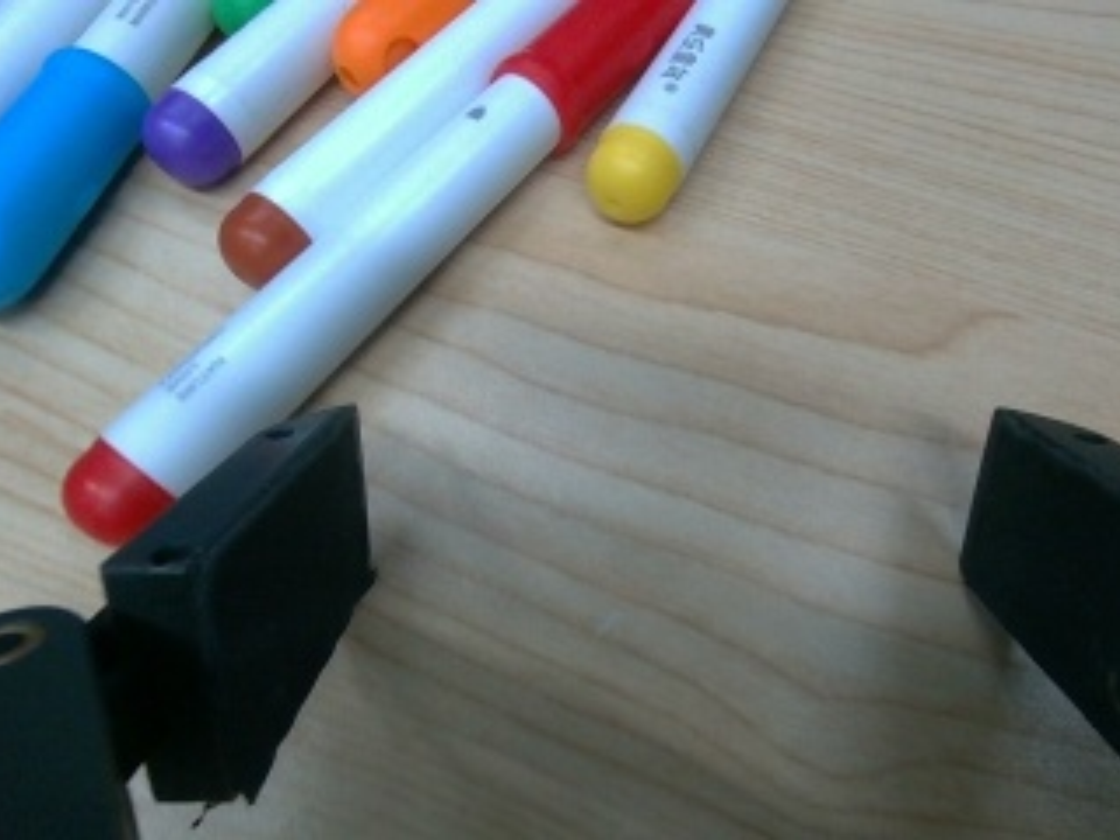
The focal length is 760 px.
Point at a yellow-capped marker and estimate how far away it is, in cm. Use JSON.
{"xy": [659, 127], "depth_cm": 12.0}
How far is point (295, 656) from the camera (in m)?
0.073
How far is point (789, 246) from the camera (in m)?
0.127
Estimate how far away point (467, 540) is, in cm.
10.4
